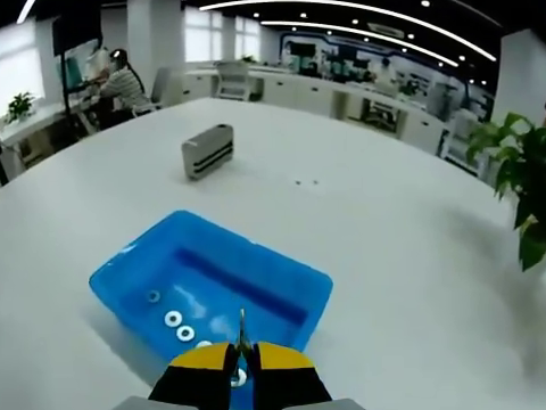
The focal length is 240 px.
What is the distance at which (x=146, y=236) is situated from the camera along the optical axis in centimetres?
20.2

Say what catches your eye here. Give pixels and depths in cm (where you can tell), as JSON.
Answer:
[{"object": "blue container", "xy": [279, 278], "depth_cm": 20.3}, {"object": "thin tweezers", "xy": [242, 329]}, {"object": "potted plant", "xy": [539, 193]}]

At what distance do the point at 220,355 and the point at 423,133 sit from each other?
2507 mm

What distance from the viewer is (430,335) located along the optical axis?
0.192 metres

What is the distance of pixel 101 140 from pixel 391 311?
0.773 metres

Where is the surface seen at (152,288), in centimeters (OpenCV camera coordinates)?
(-11.7, 8.2, 20.6)

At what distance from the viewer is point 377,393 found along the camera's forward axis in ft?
0.476

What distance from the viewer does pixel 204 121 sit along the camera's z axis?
691 millimetres

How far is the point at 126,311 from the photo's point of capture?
136mm

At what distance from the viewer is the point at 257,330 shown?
188 millimetres

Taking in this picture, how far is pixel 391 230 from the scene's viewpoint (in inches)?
13.12

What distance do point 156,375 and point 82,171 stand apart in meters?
0.468

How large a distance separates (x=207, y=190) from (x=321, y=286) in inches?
9.75

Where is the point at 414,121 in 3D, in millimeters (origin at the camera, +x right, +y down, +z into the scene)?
(1395, -831, 1962)

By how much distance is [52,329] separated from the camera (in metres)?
0.139

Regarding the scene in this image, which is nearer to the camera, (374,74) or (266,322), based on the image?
(266,322)

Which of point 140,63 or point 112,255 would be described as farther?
point 140,63
